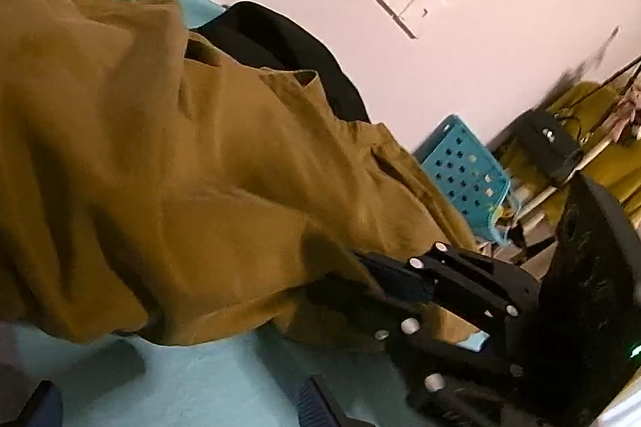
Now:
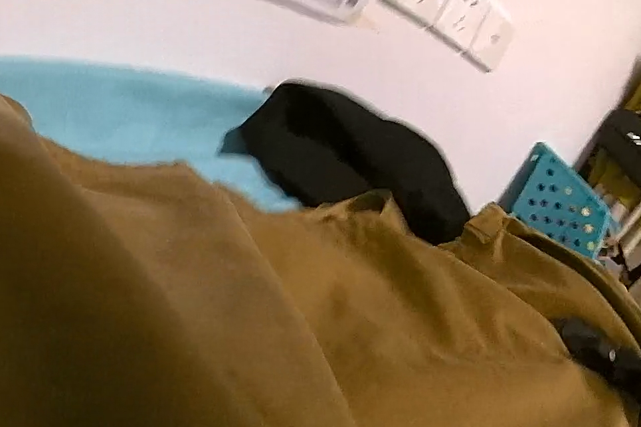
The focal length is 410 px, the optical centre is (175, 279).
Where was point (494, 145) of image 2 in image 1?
[411, 106]
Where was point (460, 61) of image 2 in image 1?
[391, 23]
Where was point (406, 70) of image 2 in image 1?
[342, 18]
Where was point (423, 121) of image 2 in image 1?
[349, 65]
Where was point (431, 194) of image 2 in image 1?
[348, 108]
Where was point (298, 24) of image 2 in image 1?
out of view
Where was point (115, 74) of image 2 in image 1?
out of view
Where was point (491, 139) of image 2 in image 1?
[409, 99]
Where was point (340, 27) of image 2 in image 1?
out of view
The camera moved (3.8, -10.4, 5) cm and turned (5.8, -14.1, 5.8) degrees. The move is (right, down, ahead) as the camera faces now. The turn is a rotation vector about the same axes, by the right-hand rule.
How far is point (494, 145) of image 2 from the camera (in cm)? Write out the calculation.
In image 1: (411, 106)
Lens distortion: too large to triangulate
Estimated depth ≈ 50.5 cm
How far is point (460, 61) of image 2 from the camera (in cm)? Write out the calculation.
In image 1: (391, 23)
Lens distortion: too large to triangulate
Estimated depth ≈ 35.6 cm
